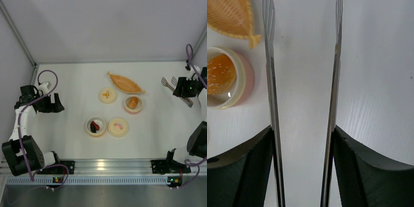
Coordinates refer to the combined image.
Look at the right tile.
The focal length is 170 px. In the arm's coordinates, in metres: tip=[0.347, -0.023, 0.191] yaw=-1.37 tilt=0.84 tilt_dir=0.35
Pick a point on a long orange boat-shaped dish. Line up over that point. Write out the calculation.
Long orange boat-shaped dish: at (225, 17)
Where the gripper would land: (318, 112)
Error right in the image ≈ -0.185 m
Error up in the image ≈ 0.182 m
Image right, in the arm's axes = (cos(yaw), sin(yaw)) = (cos(-1.37), sin(-1.37)) = (0.199, -0.980)
Image up, in the arm's axes = (-sin(yaw), cos(yaw)) = (0.980, 0.199)
Move = error right · image right + error up · image up = -0.185 · (0.199, -0.980) + 0.182 · (0.980, 0.199) = (0.142, 0.218) m
New position = tip + move = (0.347, -0.023) + (0.142, 0.218) = (0.489, 0.195) m
Distance to move = √(0.142² + 0.218²) = 0.260 m
Lined up already (within 0.02 m)? 0.260 ≥ 0.02, so no
